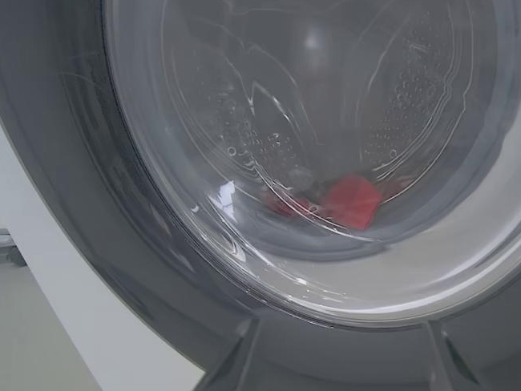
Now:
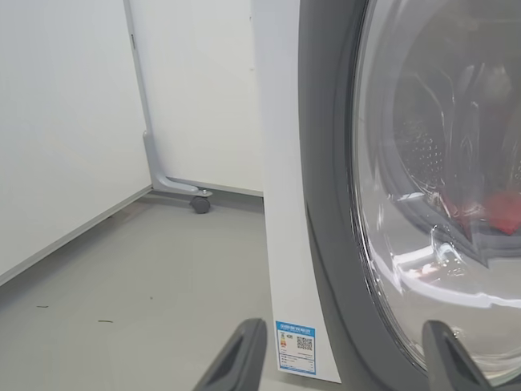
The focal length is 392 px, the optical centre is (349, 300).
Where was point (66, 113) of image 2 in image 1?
out of view
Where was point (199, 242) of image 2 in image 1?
[28, 303]
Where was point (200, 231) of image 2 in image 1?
[28, 289]
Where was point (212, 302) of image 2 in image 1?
[51, 380]
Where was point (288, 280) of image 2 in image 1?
[106, 349]
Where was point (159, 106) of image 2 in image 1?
out of view
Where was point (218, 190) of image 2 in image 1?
hidden
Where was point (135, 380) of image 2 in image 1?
out of view
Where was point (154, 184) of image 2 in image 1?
out of view
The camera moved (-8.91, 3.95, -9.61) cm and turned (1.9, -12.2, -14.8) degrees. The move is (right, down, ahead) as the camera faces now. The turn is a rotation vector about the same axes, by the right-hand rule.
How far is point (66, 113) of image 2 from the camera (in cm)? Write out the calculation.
In image 1: out of view, so can't triangulate
Depth ≈ 89.1 cm
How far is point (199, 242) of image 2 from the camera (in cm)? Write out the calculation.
In image 1: (28, 303)
Lens distortion: too large to triangulate
Depth ≈ 110.6 cm
